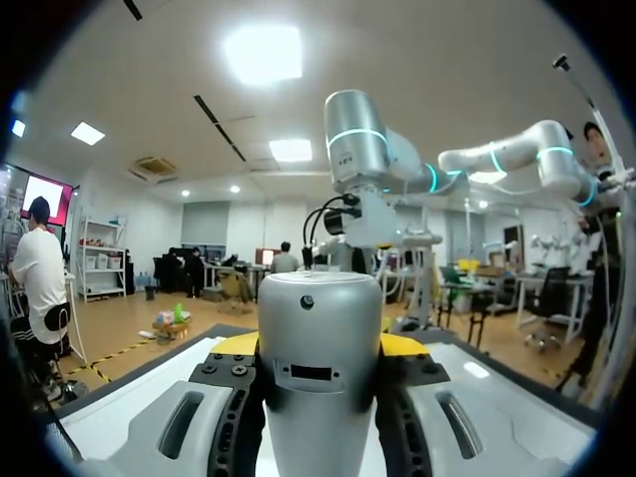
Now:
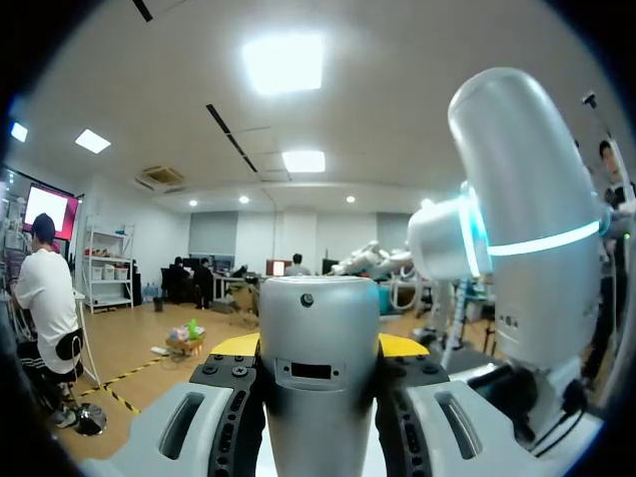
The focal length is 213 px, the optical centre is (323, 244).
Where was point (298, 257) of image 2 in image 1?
[287, 245]
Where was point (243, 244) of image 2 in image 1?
[234, 233]
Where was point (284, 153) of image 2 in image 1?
[272, 142]
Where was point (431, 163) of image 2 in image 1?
[418, 152]
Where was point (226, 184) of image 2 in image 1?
[217, 174]
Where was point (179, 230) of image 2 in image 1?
[172, 221]
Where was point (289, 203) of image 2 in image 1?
[279, 193]
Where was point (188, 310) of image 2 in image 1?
[179, 298]
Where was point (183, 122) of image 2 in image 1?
[173, 113]
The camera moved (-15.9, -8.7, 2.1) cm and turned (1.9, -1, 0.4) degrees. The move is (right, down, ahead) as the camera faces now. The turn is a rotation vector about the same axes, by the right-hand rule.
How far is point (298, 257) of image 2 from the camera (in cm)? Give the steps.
Same point in image 1: (287, 245)
Lens distortion: small
Without the rotation = (287, 245) rotated by (-1.9, 1, -0.4) degrees = (291, 252)
Disparity in x = 291 − 298 = -7 px, too small to triangulate
Depth by eye ≈ 404.8 cm
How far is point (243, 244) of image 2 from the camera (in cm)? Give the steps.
Same point in image 1: (234, 233)
Lens distortion: small
Without the rotation = (234, 233) rotated by (-1.9, 1, -0.4) degrees = (238, 241)
Disparity in x = 238 − 243 = -5 px, too small to triangulate
Depth by eye ≈ 491.8 cm
